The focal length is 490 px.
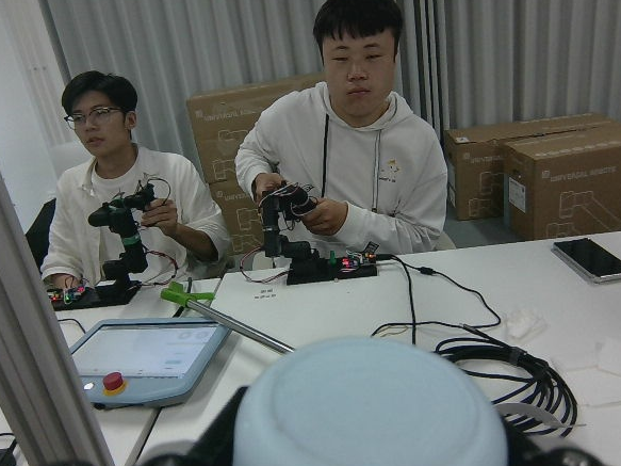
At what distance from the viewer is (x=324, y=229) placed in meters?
1.197

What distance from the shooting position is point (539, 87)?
3.014 meters

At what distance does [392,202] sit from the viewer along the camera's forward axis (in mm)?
1309

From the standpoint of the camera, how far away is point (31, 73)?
3.075m

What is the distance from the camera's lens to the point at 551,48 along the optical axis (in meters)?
2.929

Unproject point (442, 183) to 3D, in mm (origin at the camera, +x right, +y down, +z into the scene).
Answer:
(358, -133, 1327)

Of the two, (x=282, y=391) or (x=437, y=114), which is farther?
(x=437, y=114)

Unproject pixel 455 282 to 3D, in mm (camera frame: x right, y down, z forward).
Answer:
(286, 97, 971)

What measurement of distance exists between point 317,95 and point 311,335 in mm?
669

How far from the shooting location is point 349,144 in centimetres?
125.9

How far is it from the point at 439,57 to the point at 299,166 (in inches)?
79.42

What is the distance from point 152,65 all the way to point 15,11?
0.849 metres

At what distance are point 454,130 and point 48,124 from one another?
2.598 metres

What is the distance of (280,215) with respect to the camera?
1.146m

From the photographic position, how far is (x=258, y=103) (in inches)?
103.93

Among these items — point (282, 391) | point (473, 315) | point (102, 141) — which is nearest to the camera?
point (282, 391)

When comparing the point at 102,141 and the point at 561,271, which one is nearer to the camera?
the point at 561,271

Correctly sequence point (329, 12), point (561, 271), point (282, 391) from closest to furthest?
point (282, 391) < point (561, 271) < point (329, 12)

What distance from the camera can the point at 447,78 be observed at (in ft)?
9.835

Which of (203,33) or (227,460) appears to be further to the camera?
(203,33)

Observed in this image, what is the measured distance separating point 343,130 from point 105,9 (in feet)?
8.007

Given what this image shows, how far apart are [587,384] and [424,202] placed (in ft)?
2.340

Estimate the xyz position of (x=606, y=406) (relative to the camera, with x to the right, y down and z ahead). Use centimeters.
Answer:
(38.6, 22.6, 63.8)
